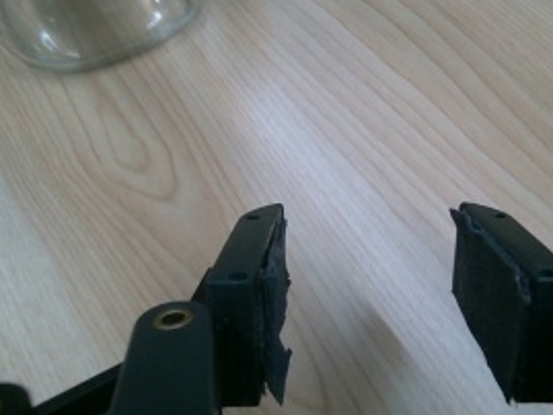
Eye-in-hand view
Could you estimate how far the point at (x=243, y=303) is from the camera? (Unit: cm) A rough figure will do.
about 7 centimetres
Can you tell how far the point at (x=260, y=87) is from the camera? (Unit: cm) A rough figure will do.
about 17 centimetres
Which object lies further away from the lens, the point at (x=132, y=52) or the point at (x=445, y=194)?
the point at (x=132, y=52)
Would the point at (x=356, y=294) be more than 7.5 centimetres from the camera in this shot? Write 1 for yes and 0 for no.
1
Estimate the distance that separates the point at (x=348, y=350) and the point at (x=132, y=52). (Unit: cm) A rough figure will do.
about 13 centimetres
